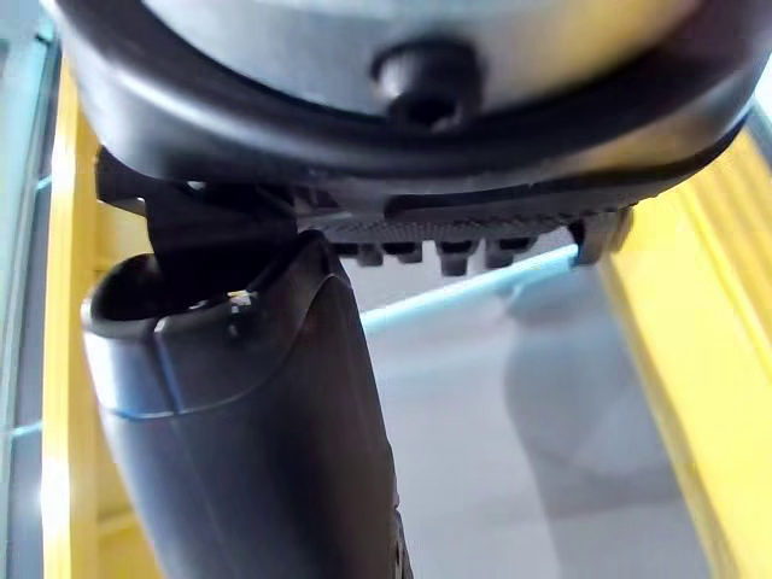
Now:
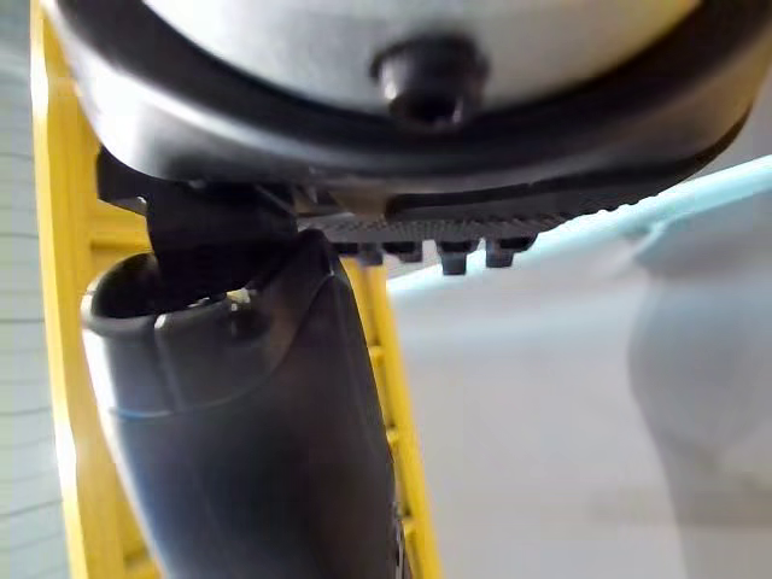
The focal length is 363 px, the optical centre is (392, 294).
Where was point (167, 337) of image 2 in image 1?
on the gripper
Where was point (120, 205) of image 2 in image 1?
on the gripper
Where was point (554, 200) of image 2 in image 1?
on the gripper
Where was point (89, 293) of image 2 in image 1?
on the gripper
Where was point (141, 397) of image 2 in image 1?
on the gripper
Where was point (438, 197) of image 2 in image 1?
on the gripper
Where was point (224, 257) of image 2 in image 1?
on the gripper
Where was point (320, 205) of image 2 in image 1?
on the gripper
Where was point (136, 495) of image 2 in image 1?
on the gripper
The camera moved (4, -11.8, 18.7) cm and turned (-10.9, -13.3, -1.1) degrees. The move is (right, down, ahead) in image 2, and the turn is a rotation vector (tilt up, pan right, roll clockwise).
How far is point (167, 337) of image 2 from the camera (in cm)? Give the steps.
In image 1: it moves with the camera, so can't triangulate
Depth by eye ≈ 5.6 cm
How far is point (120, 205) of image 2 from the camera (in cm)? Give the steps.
In image 1: it moves with the camera, so can't triangulate
Depth by eye ≈ 7.4 cm
